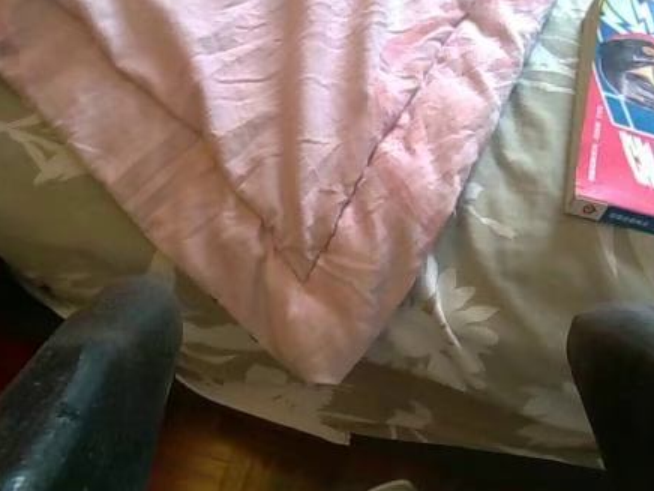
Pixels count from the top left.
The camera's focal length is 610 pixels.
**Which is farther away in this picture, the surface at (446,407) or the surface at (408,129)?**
The surface at (446,407).

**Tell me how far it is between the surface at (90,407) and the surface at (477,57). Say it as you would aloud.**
Thirty-one centimetres.

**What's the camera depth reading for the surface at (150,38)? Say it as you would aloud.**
Thirty-one centimetres.

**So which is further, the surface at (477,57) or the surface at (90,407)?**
The surface at (477,57).

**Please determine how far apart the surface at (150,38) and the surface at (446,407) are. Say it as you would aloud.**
Twenty-seven centimetres.

